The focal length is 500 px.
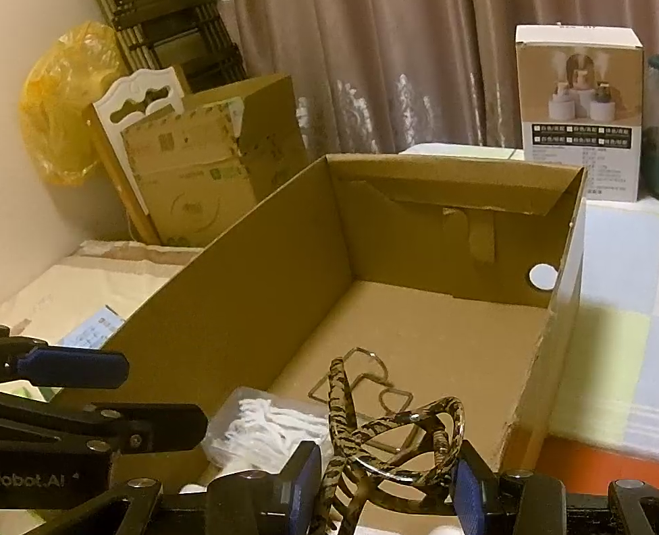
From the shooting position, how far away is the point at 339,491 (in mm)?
120

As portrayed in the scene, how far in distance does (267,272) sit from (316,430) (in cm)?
12.3

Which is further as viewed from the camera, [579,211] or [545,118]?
[545,118]

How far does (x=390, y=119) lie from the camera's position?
1.690 m

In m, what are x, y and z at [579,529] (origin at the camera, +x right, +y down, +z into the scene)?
(0.045, 0.047, 0.075)

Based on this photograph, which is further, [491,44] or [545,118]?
[491,44]

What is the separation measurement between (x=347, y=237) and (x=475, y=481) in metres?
0.362

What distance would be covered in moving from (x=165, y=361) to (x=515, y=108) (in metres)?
1.334

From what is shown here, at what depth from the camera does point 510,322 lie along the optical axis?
0.377m

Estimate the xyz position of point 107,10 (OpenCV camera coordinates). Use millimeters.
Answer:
(-758, -877, 1419)

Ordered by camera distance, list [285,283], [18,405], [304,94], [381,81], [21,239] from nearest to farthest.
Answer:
[18,405], [285,283], [21,239], [381,81], [304,94]

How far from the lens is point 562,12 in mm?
1162

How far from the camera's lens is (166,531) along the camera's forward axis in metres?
0.079

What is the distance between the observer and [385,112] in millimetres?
1691

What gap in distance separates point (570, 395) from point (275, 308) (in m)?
0.224

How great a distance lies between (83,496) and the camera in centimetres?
11.9

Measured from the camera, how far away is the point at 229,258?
1.103 ft

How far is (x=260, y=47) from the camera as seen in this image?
176.4 cm

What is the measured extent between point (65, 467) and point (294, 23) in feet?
5.739

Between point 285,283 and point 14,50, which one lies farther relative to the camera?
point 14,50

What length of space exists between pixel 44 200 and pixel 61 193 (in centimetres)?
6.4

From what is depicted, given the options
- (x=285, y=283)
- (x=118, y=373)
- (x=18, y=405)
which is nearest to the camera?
(x=18, y=405)

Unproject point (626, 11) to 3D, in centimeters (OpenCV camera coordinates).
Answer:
(74.8, -71.1, 103.6)
